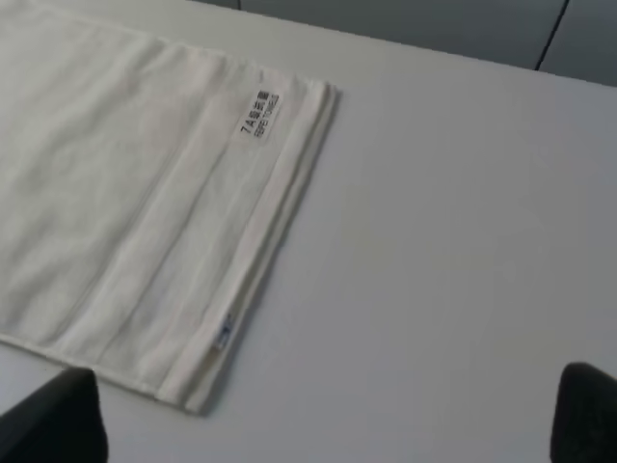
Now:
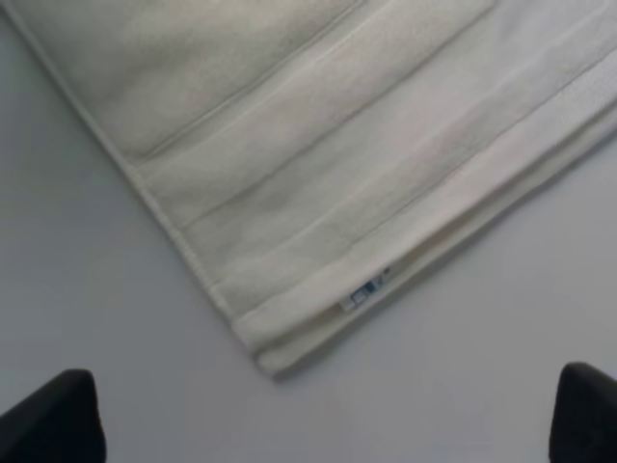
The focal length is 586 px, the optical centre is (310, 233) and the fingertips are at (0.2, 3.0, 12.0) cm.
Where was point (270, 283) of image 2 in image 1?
[168, 357]
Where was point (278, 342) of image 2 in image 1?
[191, 387]
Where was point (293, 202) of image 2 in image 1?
[157, 313]
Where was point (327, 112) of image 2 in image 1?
[151, 261]
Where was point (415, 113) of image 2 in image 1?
[198, 237]
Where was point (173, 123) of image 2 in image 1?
[62, 313]
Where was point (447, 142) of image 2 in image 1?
[221, 241]
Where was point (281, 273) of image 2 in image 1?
[172, 349]
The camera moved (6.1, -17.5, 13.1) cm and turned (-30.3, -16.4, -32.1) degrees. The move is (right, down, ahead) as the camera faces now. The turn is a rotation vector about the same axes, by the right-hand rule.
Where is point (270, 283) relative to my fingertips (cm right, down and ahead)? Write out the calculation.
Same point in image 1: (168, 357)
Lens distortion: small
Without the rotation = (168, 357) rotated by (30.3, 16.4, 32.1) degrees = (375, 3)
Shift in y = 3 - 283 = -280 px
Pixels from centre = 3 - 233 = -230 px
Depth = (focal length * move down - pixels from centre * move ahead) / shift = (586 * (-17.5) - (-230) * 13.1) / (-280) = (-10255 - (-3013)) / (-280) = -7242 / (-280) = 25.9 cm
Right of the camera = (x - centre x) * depth / focal length = (270 - 310) * 25.9 / 586 = -1.8 cm
Down from the camera = (y - centre y) * depth / focal length = (283 - 233) * 25.9 / 586 = 2.2 cm
Offset = (right, down, depth) - fingertips = (-1.8, 2.2, 25.9) - (0.2, 3.0, 12.0) = (-2.0, -0.8, 13.9) cm
Would closing now pinch that exact spot? no
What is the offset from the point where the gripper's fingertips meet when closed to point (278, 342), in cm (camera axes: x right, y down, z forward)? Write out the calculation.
Same point in image 1: (191, 387)
Lens distortion: small
Without the rotation = (191, 387) rotated by (30.3, 16.4, 32.1) degrees = (379, 43)
Shift in y = 43 - 342 = -299 px
Pixels from centre = 43 - 233 = -190 px
Depth = (focal length * move down - pixels from centre * move ahead) / shift = (586 * (-17.5) - (-190) * 13.1) / (-299) = (-10255 - (-2489)) / (-299) = -7766 / (-299) = 26.0 cm
Right of the camera = (x - centre x) * depth / focal length = (278 - 310) * 26.0 / 586 = -1.4 cm
Down from the camera = (y - centre y) * depth / focal length = (342 - 233) * 26.0 / 586 = 4.8 cm
Offset = (right, down, depth) - fingertips = (-1.4, 4.8, 26.0) - (0.2, 3.0, 12.0) = (-1.6, 1.8, 14.0) cm
Would closing now pinch that exact spot? no
